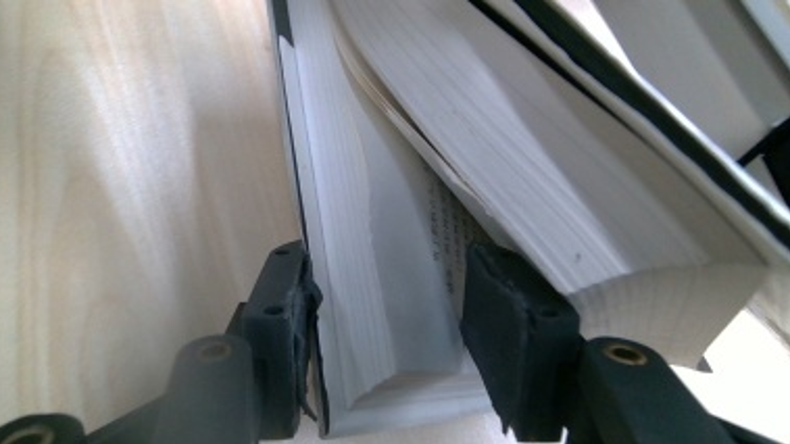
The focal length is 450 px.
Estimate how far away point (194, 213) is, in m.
0.144
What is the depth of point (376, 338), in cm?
8.9
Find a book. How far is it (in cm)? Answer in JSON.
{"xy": [442, 101], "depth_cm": 9.4}
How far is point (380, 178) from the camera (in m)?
0.102
